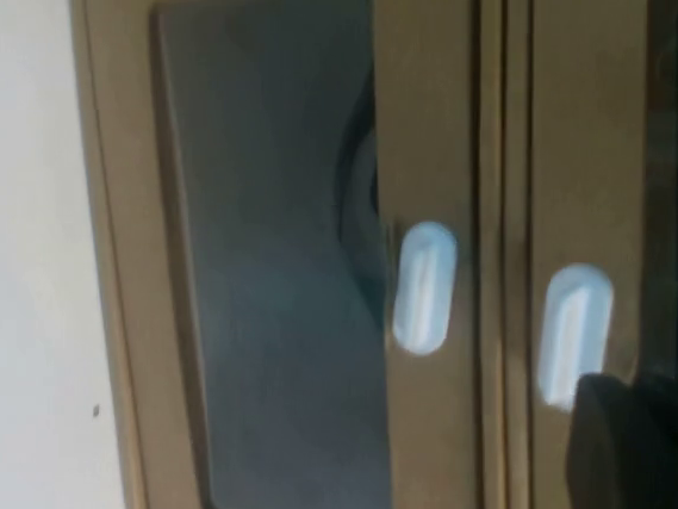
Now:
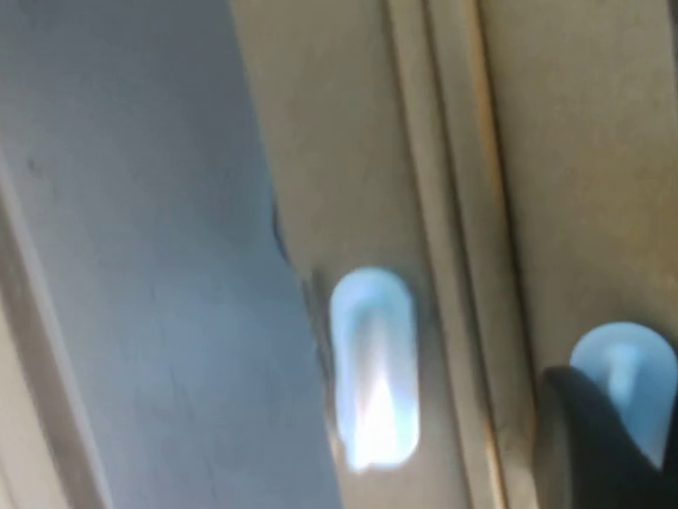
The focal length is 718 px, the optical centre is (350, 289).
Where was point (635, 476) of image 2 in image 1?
on the gripper
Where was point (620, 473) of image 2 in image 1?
on the gripper
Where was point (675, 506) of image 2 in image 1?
on the gripper
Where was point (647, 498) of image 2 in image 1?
on the gripper
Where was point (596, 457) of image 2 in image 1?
on the gripper
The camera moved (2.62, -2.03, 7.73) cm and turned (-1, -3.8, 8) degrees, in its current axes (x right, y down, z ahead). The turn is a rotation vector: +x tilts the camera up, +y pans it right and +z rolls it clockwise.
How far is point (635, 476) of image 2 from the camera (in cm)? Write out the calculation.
In image 1: it moves with the camera, so can't triangulate
Depth ~ 7.9 cm
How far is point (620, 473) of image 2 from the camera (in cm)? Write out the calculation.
In image 1: it moves with the camera, so can't triangulate
Depth ~ 8.0 cm
